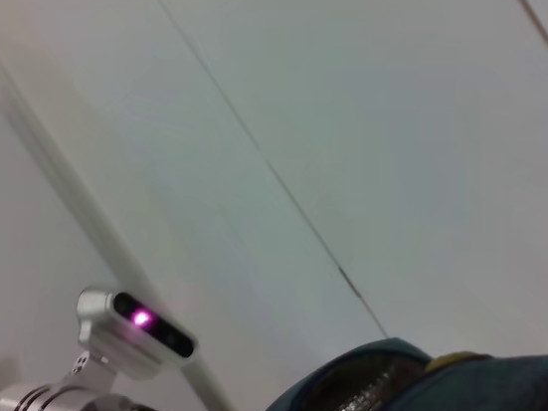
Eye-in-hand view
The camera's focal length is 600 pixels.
whether the point at 537,73 is farther from the viewer than the point at 5,121
Return a boolean.
=> False
What's the range from the camera to the point at 256,162?
=> 69.7 cm.
The point at 9,290 or the point at 105,176, farther from camera?
=> The point at 9,290.
How far back from the lens is the point at 62,124?
=> 111.3 cm.
From this vantage point, how far off is the point at 101,154?
=> 104.2 cm.
